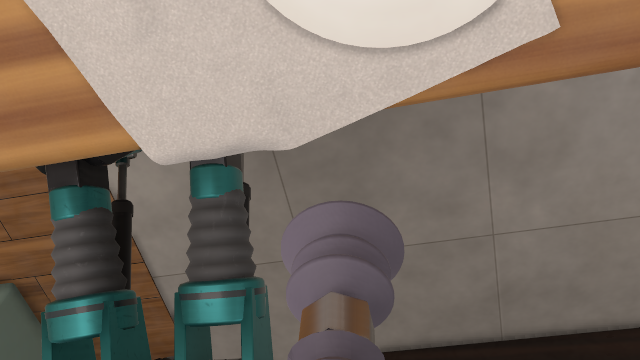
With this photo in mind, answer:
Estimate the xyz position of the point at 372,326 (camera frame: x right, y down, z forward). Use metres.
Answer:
(0.009, 0.026, 0.107)

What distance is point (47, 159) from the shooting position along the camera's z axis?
0.441 metres

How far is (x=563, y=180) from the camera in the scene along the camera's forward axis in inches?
52.27

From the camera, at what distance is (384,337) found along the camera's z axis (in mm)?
1631

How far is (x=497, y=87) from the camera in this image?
39.1 cm

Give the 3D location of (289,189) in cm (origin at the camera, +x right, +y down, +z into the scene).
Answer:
(-6.9, 2.2, 138.8)

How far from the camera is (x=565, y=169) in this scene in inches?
51.66

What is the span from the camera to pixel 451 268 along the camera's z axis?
1.485 m

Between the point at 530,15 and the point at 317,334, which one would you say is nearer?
the point at 317,334

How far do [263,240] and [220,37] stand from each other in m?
1.124

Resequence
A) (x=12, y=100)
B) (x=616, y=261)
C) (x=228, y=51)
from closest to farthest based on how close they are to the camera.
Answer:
(x=228, y=51) → (x=12, y=100) → (x=616, y=261)

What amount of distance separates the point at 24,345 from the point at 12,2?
1463mm

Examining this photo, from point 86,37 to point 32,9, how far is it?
0.112 feet

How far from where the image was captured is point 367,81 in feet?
1.272

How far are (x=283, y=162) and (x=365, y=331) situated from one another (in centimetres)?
125.4

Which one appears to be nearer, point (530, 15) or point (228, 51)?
point (530, 15)

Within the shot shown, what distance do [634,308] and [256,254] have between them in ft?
3.093

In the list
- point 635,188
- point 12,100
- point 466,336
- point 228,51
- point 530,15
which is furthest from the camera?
point 466,336

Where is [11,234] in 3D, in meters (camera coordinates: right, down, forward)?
(-0.758, 0.134, 1.507)

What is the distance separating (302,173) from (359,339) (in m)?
1.268

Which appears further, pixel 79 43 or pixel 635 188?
pixel 635 188

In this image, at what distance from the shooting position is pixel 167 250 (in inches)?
59.56

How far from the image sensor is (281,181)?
4.519ft
